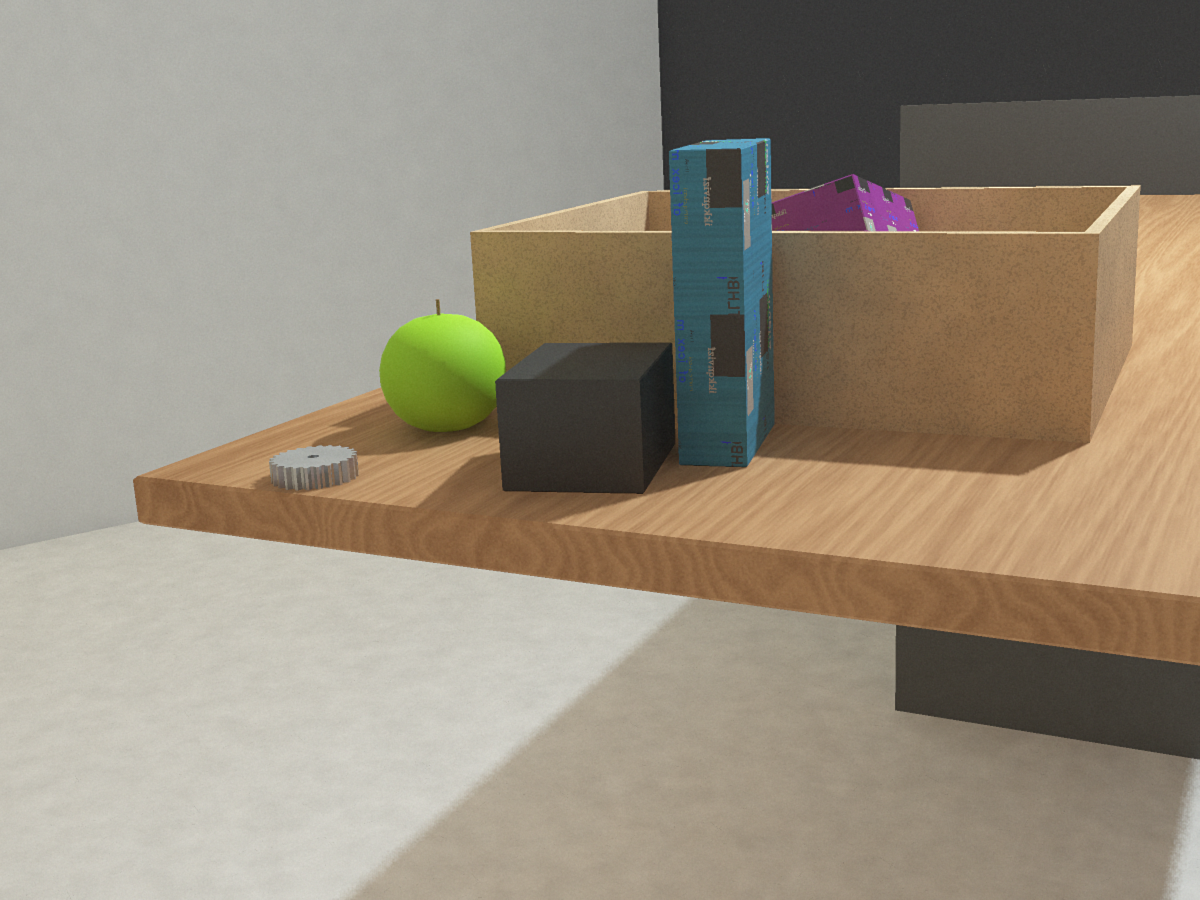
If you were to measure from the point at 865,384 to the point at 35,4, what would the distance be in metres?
3.315

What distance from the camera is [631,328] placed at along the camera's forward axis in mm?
908

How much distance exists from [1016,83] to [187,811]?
2534mm

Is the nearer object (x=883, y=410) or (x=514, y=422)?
(x=514, y=422)

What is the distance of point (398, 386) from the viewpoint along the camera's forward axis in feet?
2.855

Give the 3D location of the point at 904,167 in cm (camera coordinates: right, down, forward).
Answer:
(50.5, -46.8, 232.1)

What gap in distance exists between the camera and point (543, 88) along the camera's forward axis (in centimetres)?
440.1

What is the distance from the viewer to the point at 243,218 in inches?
155.49

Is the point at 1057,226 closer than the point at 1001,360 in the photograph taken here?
No

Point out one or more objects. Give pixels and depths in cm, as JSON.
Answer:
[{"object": "gear", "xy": [313, 467], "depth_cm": 78.5}]

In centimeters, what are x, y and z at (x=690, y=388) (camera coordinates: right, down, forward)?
(5.1, -3.5, 78.6)

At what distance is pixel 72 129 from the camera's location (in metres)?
3.653

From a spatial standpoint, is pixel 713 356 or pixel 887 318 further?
pixel 887 318

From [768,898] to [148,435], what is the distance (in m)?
2.523

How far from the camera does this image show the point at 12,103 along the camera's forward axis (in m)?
3.562

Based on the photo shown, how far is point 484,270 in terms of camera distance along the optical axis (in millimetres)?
942

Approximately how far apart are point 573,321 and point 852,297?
0.618ft

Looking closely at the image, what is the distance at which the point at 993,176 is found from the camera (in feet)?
7.415
